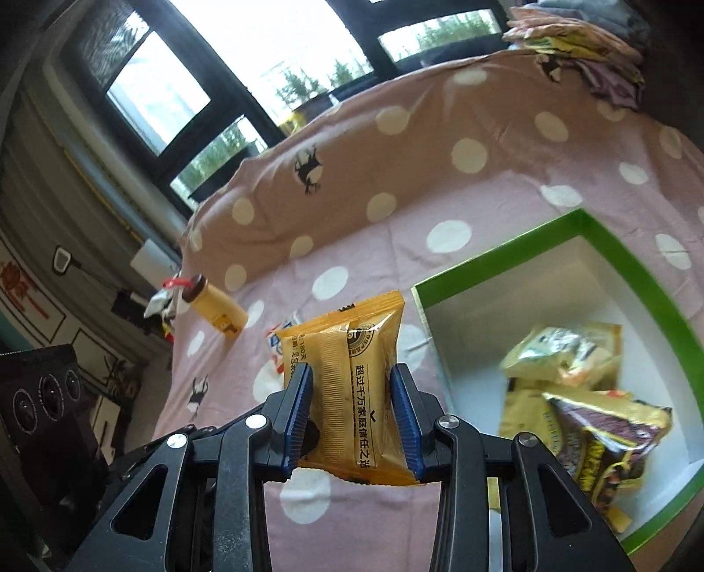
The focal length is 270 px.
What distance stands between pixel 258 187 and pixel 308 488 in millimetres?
594

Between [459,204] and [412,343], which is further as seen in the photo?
[459,204]

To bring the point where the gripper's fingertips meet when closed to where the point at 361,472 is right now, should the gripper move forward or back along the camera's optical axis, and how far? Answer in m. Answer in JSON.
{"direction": "back", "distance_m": 0.032}

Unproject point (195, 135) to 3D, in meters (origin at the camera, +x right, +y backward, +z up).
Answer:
(-0.735, -0.955, 0.784)

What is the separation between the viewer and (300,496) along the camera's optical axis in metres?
0.234

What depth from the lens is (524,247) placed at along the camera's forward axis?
21.7 cm

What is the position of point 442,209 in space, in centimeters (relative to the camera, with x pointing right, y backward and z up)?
(15.2, -41.0, 15.1)

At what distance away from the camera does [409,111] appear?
430 mm

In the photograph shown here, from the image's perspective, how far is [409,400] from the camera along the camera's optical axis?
3.58 inches

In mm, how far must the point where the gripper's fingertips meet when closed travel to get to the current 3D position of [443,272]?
148

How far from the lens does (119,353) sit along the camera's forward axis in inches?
68.25

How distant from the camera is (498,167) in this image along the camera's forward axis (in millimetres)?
373

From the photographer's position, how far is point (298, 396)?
0.095 metres

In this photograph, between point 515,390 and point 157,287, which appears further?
point 157,287

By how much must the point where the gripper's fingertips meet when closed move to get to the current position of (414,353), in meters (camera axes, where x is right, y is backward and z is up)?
(0.069, -0.156, -0.020)

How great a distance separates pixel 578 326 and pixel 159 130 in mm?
1701

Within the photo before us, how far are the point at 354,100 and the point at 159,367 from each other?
85.99 inches

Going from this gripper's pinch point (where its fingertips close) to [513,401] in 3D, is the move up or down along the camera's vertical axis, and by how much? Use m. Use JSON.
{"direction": "down", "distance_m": 0.045}

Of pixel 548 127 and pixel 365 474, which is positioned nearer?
pixel 365 474

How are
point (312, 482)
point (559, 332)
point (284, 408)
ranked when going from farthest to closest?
point (312, 482), point (559, 332), point (284, 408)

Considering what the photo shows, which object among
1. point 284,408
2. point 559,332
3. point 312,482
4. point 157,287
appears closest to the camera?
point 284,408

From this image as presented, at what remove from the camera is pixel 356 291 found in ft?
1.321

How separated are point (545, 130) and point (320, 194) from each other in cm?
47.9

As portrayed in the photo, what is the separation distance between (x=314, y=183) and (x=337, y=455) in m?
0.537

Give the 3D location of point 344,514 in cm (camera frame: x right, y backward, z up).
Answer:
(-0.6, -20.1, -20.3)

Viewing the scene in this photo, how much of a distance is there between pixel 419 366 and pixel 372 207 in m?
0.362

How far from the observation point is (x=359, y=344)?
0.387 ft
